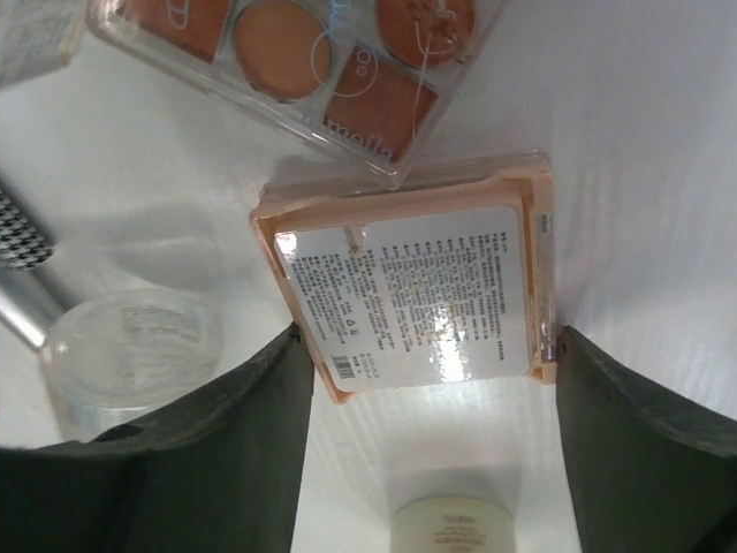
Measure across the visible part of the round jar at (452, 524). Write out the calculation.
Actual size ≈ 5.2 cm
Edge pixels: (392, 524), (514, 524)
Apparent size = 514 - 392 = 122 px
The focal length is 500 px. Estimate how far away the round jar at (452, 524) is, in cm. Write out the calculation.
Distance from the camera = focal length × actual size / apparent size = 500 × 5.2 / 122 = 21.3 cm
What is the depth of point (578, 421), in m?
0.116
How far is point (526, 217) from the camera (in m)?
0.110
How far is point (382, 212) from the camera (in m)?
0.108
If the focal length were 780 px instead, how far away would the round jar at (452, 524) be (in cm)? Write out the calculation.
Distance from the camera = focal length × actual size / apparent size = 780 × 5.2 / 122 = 33.2 cm
